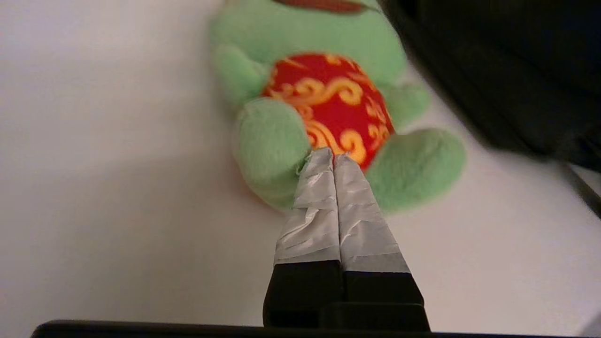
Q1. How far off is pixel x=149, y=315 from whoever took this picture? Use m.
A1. 0.131

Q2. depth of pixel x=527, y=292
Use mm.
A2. 208

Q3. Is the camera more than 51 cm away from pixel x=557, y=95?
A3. no

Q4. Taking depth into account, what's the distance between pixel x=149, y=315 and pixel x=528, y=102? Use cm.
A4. 32.7

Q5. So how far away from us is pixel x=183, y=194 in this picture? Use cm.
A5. 17.0

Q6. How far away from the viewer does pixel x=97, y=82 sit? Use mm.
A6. 200

